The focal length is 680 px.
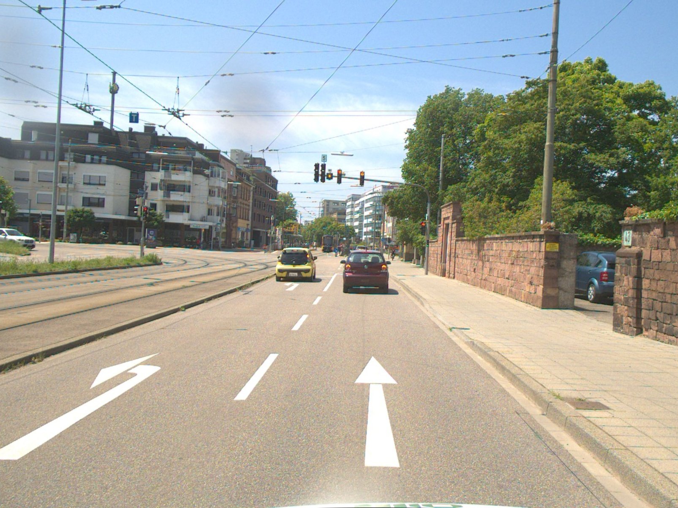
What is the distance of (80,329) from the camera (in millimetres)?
11654

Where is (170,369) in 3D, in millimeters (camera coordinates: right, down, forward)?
(-2083, 1363, 8591)

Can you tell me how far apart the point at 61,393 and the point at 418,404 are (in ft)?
12.0

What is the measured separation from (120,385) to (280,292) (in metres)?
15.3

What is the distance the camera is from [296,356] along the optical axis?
961 centimetres

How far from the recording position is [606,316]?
52.2 ft

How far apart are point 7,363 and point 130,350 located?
6.42 ft

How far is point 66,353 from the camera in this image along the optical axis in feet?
32.3

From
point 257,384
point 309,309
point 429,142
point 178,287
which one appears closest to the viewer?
point 257,384

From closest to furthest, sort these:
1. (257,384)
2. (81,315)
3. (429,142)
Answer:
(257,384) → (81,315) → (429,142)

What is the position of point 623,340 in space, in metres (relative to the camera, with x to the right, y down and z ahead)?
(4.68, 1.36, 11.04)

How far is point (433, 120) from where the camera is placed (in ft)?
181

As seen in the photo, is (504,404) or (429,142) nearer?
(504,404)

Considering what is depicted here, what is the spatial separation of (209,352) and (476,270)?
19430 mm

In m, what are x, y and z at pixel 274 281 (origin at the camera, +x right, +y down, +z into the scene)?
(-2.69, 1.12, 28.93)

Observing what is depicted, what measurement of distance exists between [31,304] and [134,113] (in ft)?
32.1

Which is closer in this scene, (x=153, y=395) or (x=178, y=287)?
(x=153, y=395)

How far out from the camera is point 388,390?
24.5 ft

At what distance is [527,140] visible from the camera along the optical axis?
38391mm

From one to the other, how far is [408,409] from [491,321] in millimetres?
8271

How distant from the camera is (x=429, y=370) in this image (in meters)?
8.62

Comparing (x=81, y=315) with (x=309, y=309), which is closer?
(x=81, y=315)

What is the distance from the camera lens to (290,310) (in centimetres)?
1683
